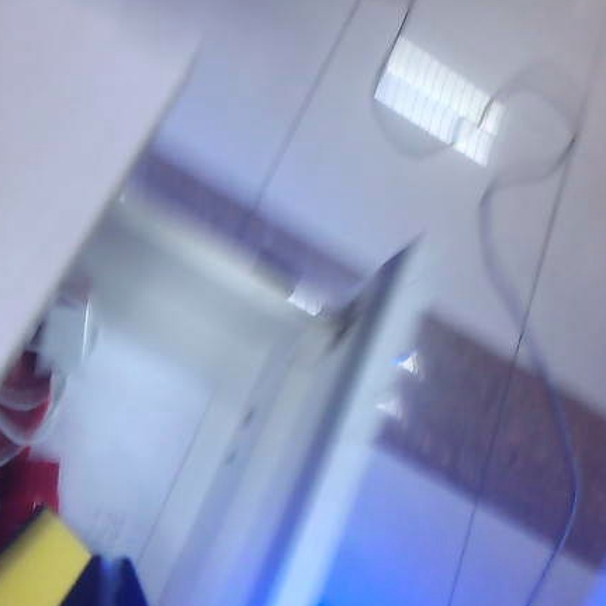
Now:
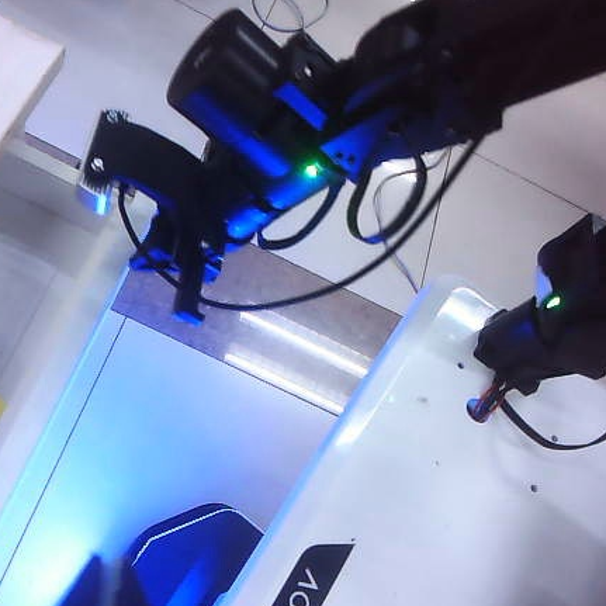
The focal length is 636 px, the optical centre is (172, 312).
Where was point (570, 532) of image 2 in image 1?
out of view
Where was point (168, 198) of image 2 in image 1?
moved
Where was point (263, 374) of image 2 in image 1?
hidden
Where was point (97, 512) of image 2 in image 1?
hidden
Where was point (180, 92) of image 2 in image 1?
moved
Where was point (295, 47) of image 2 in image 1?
moved
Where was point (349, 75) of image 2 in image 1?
moved
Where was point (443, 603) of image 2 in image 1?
out of view
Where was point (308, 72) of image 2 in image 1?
moved
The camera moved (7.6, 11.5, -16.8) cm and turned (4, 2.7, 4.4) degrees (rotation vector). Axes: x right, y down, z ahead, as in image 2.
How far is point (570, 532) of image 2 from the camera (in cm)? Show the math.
Match in image 1: out of view, so can't triangulate
Depth by eye ~ 48.7 cm
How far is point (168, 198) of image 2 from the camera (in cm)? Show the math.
Match in image 1: it moved, so can't triangulate
Depth by eye ~ 41.5 cm
